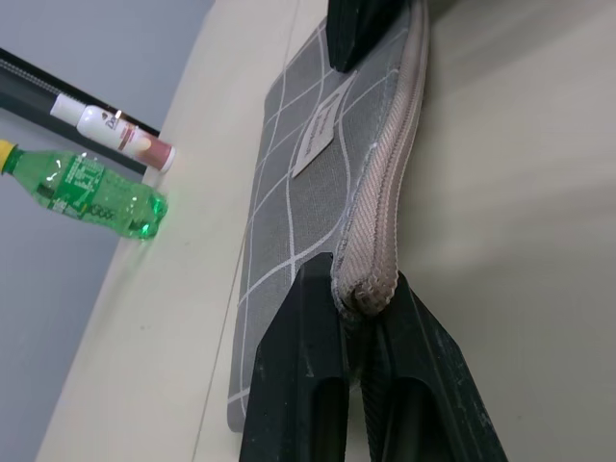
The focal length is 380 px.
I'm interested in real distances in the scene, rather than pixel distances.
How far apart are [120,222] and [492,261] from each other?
394mm

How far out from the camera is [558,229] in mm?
93

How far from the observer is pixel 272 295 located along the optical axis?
14.7 cm

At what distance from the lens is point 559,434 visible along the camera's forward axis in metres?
0.078

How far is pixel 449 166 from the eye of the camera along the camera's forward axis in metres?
0.127

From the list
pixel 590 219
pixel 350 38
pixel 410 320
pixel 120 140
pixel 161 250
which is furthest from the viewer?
pixel 120 140

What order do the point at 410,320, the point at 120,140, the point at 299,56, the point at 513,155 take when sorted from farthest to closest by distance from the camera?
the point at 120,140, the point at 299,56, the point at 513,155, the point at 410,320

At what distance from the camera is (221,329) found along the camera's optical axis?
8.83 inches

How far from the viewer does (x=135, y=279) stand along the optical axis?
42.3 centimetres

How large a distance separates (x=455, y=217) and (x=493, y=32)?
0.074 m

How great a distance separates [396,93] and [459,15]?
0.063m

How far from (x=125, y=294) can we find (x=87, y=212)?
0.105 m

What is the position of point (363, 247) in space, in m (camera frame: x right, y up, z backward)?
(0.011, -0.003, -0.073)

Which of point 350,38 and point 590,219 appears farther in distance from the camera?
point 350,38

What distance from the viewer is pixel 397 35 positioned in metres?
0.146

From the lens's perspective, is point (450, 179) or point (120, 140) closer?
point (450, 179)

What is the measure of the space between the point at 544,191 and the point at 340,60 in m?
0.112

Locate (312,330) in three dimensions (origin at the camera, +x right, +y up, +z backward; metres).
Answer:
(0.001, -0.017, -0.065)

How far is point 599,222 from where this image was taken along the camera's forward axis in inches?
3.40

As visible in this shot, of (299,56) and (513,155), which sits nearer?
(513,155)

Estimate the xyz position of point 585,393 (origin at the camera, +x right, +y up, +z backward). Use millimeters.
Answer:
(57, -33, -77)

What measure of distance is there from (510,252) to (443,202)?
0.029 metres

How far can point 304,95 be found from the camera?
0.693 ft
